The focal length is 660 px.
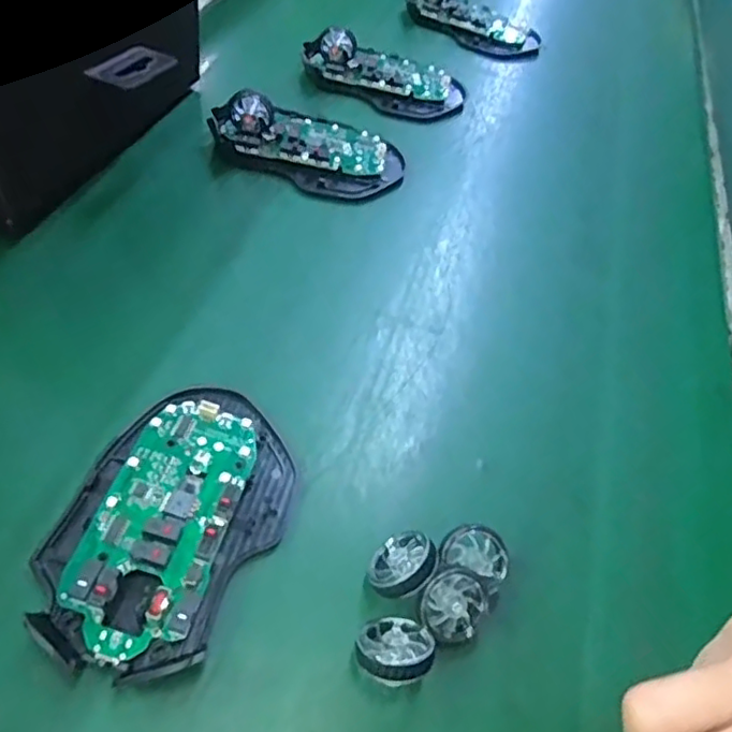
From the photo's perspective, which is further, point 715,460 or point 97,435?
point 715,460

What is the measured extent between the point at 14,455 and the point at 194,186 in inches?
7.06

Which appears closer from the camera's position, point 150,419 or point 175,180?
point 150,419

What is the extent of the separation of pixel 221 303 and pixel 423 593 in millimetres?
174

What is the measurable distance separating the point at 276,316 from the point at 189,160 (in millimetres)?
126

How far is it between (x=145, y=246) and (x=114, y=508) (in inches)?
6.09

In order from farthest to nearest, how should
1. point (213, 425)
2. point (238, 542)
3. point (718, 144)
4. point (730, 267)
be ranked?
1. point (718, 144)
2. point (730, 267)
3. point (213, 425)
4. point (238, 542)

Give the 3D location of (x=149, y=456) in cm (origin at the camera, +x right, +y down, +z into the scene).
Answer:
(-8.3, 3.5, 25.3)

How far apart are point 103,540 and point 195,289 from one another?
0.461 feet

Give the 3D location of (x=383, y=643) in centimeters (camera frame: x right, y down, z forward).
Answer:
(0.6, 9.3, 22.0)

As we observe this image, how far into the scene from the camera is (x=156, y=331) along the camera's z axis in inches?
12.32

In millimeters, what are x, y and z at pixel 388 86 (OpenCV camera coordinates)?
(16, -200, 470)

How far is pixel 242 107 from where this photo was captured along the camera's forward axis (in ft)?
1.29

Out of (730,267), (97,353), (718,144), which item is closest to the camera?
(97,353)

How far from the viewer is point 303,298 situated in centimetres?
34.0

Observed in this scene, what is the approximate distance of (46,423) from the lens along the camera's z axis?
276 mm

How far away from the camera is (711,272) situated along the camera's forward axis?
1.369 ft

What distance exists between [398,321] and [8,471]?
18.6 cm

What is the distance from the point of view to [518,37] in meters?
0.58

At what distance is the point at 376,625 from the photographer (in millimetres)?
228

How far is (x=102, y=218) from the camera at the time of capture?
0.35 meters

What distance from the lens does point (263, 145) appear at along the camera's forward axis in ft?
1.29

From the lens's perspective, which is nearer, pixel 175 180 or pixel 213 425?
pixel 213 425
